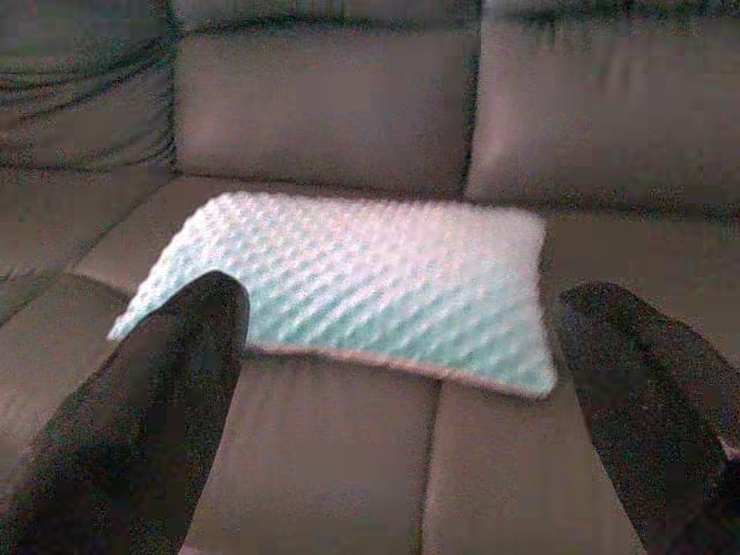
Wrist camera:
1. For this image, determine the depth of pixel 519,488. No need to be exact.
0.37 m
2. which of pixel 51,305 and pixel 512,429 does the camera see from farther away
Pixel 51,305
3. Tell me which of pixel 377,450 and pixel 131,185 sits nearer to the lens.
Pixel 377,450
